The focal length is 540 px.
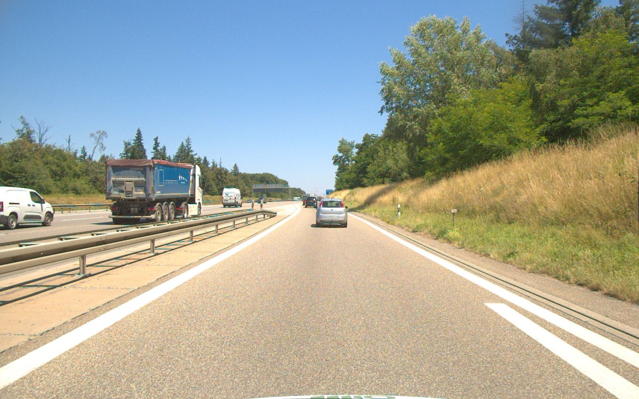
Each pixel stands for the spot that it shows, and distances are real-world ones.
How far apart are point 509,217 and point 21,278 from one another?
14.2 m

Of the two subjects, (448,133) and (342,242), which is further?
(448,133)

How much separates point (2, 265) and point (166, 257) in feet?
20.6

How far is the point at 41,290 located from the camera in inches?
333

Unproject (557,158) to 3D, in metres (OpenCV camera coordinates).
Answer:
(8.65, -1.36, 19.99)

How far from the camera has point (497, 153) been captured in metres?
36.7

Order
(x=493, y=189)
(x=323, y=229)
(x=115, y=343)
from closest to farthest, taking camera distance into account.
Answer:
(x=115, y=343), (x=493, y=189), (x=323, y=229)

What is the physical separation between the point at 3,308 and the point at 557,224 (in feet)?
40.1

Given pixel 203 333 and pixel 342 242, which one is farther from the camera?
pixel 342 242

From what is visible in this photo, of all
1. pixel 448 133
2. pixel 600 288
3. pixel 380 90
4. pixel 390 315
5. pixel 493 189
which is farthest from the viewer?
pixel 380 90

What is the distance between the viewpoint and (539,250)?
12.2 meters

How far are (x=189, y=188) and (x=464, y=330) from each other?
32305 mm

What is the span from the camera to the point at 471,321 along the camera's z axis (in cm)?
665

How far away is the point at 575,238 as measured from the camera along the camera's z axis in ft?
38.4

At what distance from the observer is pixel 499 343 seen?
5783mm

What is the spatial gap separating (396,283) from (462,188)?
63.6ft

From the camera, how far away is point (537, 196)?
54.1ft

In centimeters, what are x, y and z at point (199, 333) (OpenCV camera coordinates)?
(-142, 149, 610)

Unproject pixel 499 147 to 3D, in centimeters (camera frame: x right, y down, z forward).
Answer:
(1116, -298, 3444)

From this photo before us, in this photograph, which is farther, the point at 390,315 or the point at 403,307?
the point at 403,307

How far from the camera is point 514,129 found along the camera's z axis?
3409 cm

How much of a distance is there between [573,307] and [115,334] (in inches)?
238

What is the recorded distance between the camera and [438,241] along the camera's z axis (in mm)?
18824
